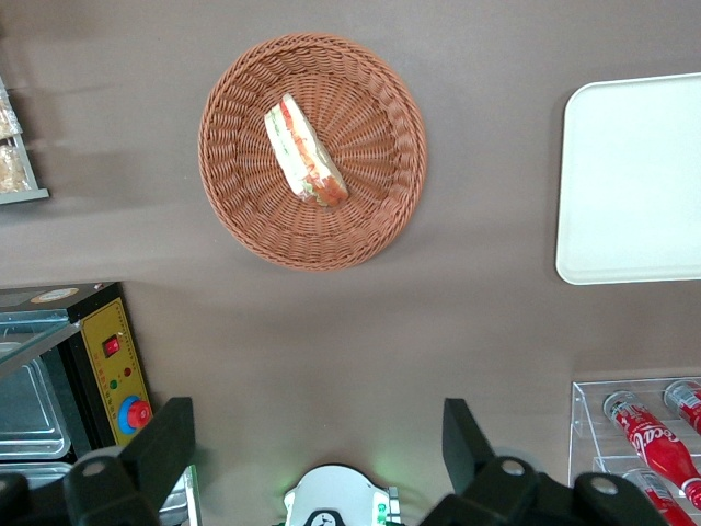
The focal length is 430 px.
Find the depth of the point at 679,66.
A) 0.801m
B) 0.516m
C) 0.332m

B) 0.516m

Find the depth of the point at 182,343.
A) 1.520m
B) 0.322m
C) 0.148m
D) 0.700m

D) 0.700m

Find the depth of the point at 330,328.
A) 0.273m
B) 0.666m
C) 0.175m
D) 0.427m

B) 0.666m

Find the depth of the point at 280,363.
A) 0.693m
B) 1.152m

A) 0.693m

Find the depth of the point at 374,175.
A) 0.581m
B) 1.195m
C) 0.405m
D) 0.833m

A) 0.581m

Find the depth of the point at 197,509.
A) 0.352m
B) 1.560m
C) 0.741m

C) 0.741m

